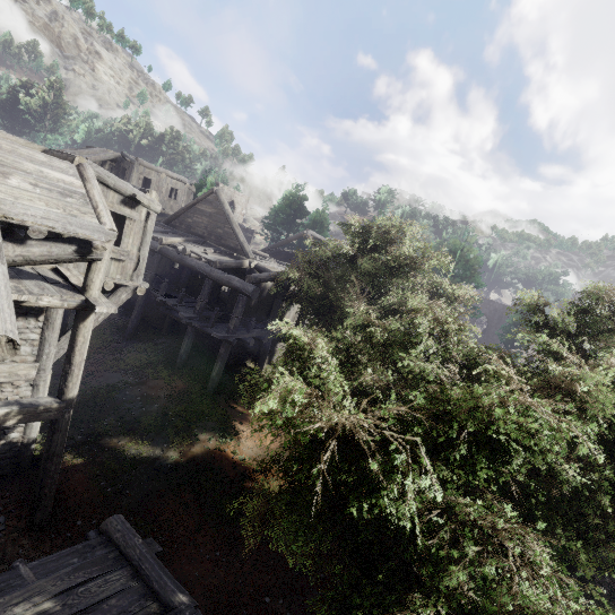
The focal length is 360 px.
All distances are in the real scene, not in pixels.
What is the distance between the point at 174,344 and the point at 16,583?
590 inches

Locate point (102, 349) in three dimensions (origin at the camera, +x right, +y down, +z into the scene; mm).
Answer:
(-9867, 2028, 17414)

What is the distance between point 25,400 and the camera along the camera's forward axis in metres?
8.49

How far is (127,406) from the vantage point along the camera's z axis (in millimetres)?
14006

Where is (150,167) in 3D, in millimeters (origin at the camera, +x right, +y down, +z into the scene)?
(-12143, -10854, 27871)

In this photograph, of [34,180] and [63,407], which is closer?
[34,180]

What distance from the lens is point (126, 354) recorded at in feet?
56.9

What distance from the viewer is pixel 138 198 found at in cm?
1063

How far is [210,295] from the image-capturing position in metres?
19.8

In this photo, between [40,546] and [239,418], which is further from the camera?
[239,418]

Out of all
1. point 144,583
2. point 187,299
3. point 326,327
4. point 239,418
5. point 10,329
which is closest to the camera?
point 10,329

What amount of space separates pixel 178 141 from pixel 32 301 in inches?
3232

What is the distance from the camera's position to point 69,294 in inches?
328

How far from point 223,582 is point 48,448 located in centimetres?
548

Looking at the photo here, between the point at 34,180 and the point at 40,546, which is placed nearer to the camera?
the point at 34,180

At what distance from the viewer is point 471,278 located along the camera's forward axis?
2885 cm

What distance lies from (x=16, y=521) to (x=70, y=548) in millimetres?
5319

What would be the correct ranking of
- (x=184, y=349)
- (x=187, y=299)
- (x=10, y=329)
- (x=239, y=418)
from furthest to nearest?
(x=187, y=299) > (x=184, y=349) > (x=239, y=418) > (x=10, y=329)

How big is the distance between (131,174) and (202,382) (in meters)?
19.1

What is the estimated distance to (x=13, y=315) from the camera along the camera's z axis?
5202mm

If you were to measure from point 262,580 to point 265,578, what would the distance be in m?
0.11

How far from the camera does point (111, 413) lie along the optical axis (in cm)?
1351

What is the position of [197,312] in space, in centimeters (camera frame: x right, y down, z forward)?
(-514, 23, 1687)
